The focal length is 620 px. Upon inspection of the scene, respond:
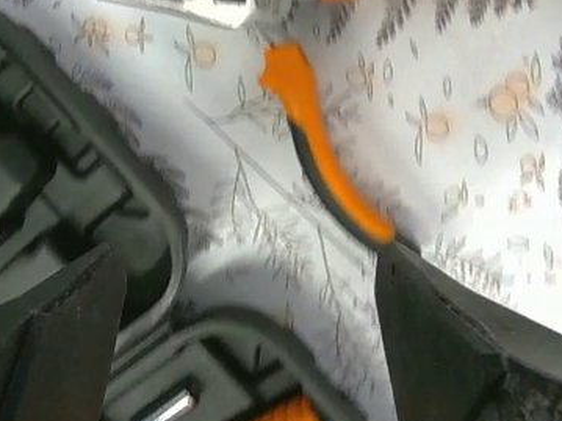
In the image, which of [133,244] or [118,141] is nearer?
[118,141]

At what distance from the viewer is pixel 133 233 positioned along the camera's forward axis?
0.767 ft

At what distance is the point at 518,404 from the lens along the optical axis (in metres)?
0.069

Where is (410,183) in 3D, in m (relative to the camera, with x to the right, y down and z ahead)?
(0.048, -0.010, 0.228)

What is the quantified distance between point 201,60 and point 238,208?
58 mm

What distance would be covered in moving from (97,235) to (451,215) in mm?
134

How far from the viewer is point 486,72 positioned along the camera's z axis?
0.216 meters

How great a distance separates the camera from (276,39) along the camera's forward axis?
216 millimetres

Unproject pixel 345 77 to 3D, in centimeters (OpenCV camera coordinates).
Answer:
(2.3, -4.8, 21.9)

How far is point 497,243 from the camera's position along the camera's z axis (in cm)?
23.2

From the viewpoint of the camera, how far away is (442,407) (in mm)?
97

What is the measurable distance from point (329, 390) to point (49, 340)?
0.148 metres

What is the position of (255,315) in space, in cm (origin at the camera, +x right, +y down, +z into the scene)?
(-1.0, 3.9, 23.0)

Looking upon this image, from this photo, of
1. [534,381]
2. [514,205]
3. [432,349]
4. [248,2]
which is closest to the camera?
[534,381]

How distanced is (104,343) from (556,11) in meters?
0.181

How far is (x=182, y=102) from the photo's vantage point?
0.740 feet

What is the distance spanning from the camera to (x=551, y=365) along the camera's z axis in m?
0.075

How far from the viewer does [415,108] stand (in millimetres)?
221

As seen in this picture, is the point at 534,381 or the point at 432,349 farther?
the point at 432,349

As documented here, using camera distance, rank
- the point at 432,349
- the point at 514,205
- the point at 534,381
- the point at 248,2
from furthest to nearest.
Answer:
1. the point at 514,205
2. the point at 248,2
3. the point at 432,349
4. the point at 534,381

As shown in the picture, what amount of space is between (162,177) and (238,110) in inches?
1.57

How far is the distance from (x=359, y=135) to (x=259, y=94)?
0.039 m

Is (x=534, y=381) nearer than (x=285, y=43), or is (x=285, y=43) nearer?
(x=534, y=381)
